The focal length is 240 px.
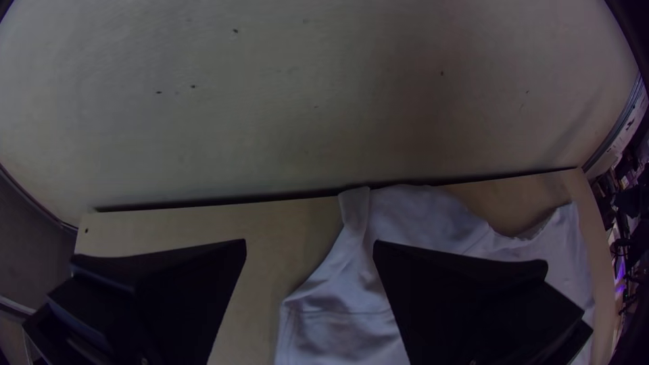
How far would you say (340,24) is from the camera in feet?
0.405

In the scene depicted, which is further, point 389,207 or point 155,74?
point 389,207

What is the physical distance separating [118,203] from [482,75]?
1.479ft

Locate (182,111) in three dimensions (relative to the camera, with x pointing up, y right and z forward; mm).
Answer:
(59, -100, 159)

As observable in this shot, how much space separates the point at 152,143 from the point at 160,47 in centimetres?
9.7

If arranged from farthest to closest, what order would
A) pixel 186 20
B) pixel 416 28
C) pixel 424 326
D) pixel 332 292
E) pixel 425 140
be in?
pixel 425 140 > pixel 332 292 > pixel 416 28 > pixel 186 20 > pixel 424 326

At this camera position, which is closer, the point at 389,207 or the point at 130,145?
the point at 130,145

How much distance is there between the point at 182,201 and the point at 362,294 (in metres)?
0.230

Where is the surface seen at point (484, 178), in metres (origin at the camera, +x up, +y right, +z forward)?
(0.011, 0.291, 0.311)

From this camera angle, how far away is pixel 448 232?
0.225 m

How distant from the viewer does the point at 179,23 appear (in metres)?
0.102

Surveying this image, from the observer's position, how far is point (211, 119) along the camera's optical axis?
0.172 metres

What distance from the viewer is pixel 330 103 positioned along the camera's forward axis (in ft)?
0.583

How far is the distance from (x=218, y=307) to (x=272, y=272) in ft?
0.447

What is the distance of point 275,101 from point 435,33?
13.6cm

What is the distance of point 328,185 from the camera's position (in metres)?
0.271

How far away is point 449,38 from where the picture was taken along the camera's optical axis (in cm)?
12.9

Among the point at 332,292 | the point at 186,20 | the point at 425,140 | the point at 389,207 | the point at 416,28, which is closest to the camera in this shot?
the point at 186,20

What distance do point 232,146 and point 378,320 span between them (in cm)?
20.5

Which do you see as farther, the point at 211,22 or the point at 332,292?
the point at 332,292

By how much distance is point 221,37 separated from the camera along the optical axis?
0.389 feet

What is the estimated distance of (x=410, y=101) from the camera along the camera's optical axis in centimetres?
18.2

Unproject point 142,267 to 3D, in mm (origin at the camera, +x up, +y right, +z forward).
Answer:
(-21, -44, 47)
